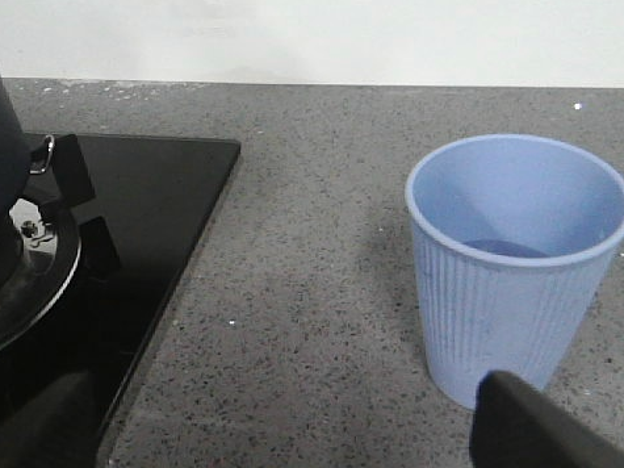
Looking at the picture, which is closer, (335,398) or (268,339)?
(335,398)

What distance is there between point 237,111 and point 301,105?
0.05 metres

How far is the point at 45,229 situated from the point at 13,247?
29mm

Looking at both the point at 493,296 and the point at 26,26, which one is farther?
the point at 26,26

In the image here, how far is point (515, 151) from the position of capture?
0.939ft

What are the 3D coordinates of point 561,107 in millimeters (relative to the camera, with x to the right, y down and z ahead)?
(184, -93, 485)

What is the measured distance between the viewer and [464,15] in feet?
1.60

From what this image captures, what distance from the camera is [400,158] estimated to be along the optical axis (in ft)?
1.49

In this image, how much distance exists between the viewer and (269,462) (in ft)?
0.93

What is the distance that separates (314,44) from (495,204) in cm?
27.5

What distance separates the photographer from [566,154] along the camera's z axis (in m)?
0.27

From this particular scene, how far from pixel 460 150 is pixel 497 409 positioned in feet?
0.63

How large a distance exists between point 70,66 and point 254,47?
173mm

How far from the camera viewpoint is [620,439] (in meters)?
0.28

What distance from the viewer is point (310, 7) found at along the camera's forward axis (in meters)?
0.50

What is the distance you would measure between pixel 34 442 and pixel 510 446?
0.07 m

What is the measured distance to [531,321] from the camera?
0.24m

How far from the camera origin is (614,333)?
0.33 m

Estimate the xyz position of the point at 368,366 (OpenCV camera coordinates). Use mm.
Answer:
(28, 66, 321)

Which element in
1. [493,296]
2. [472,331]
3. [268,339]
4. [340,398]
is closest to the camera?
[493,296]

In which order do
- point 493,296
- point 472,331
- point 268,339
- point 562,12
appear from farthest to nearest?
point 562,12
point 268,339
point 472,331
point 493,296

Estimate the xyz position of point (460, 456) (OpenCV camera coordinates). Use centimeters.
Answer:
(6.4, 9.7, 28.1)

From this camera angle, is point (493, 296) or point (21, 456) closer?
point (21, 456)
